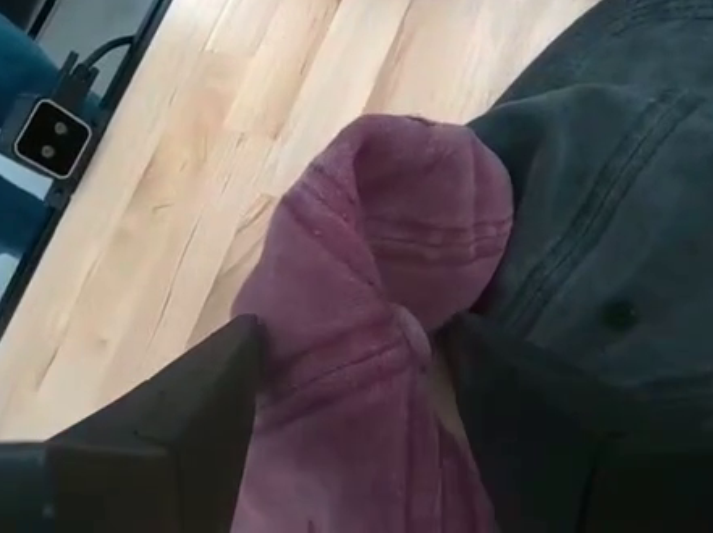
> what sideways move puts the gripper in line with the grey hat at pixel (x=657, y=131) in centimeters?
right 10
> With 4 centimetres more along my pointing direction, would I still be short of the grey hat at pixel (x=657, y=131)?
Yes
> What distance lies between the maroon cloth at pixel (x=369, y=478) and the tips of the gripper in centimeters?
3
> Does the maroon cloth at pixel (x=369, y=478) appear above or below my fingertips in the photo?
Below
